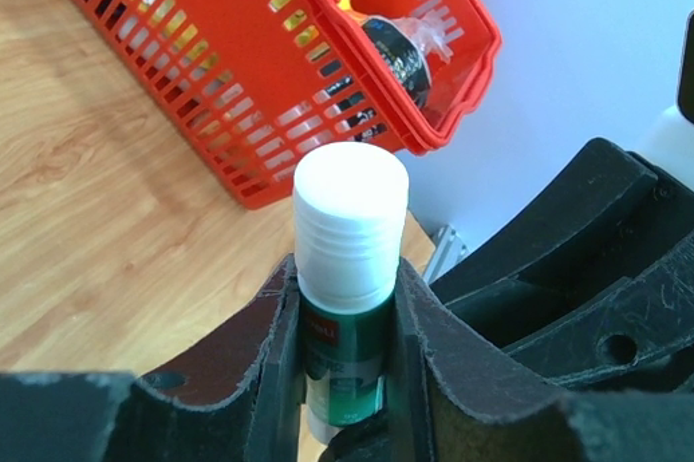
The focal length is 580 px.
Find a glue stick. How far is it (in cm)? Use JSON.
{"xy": [351, 177], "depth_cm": 9.8}
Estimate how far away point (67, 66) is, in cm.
52.2
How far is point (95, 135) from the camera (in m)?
0.512
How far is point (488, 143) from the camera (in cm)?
82.3
